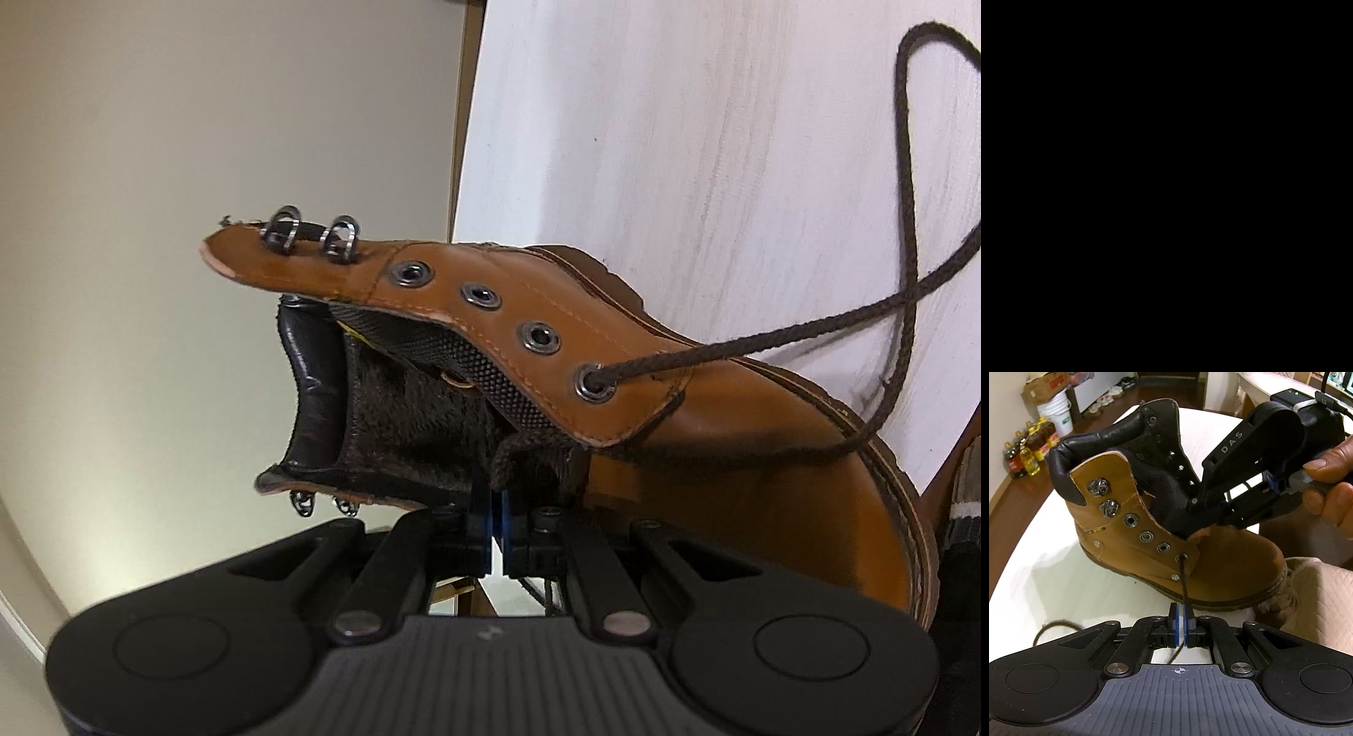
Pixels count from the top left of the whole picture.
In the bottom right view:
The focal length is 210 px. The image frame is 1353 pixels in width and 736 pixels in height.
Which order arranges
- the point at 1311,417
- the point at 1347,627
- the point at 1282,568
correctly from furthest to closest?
the point at 1347,627 → the point at 1282,568 → the point at 1311,417

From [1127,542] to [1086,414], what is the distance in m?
2.279

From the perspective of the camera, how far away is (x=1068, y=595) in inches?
10.78

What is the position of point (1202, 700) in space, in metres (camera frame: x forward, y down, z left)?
(0.046, 0.039, -0.008)

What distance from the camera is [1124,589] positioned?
27.9cm

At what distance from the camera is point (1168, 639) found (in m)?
0.096

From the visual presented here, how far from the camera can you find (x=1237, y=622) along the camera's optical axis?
25.1 cm

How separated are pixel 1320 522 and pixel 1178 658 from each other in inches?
56.02

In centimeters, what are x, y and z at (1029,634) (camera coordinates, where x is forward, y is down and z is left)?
(24.3, 11.8, 21.0)

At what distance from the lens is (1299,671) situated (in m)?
0.050

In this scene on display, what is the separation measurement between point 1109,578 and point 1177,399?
2.368 meters

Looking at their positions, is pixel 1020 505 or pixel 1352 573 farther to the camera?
pixel 1020 505

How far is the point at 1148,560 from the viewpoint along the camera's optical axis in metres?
0.203

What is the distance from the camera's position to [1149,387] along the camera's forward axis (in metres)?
2.151

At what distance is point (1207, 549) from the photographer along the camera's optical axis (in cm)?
23.6

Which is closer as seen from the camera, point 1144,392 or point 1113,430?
point 1113,430

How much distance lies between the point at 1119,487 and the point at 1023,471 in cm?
179.1
